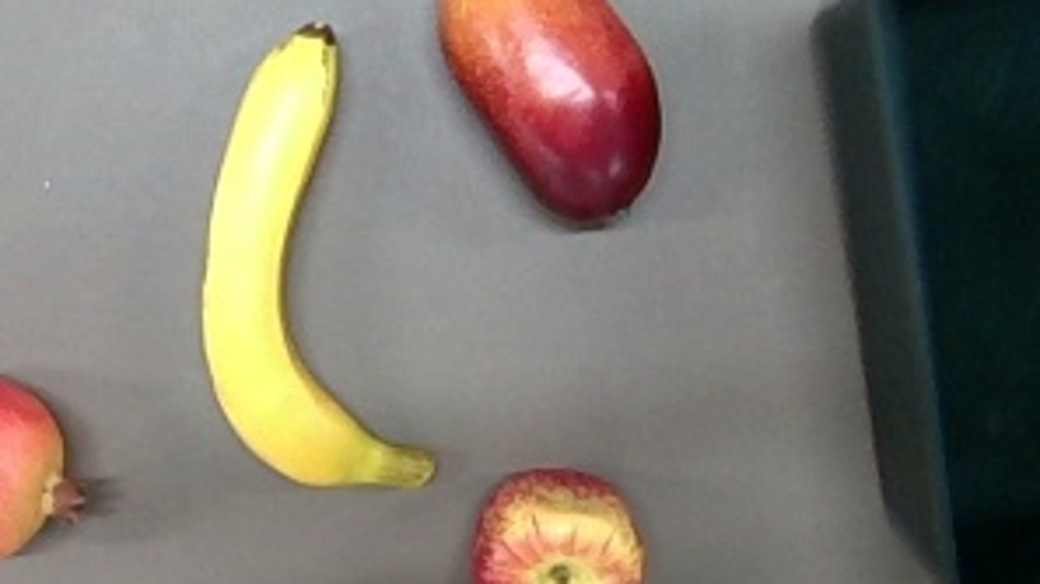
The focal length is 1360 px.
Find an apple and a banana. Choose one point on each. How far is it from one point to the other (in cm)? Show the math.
Apple: pixel (558, 557), depth ≈ 51.1 cm
Banana: pixel (278, 400), depth ≈ 53.6 cm
Difference across the image ≈ 12.1 cm
Depth difference = 53.6 − 51.1 = 2.5 cm
Distance = √(difference across the image² + depth difference²) = √(12.1² + 2.5²) = 12.4 cm
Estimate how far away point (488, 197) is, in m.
0.553
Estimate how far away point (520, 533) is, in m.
0.514
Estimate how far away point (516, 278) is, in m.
0.558
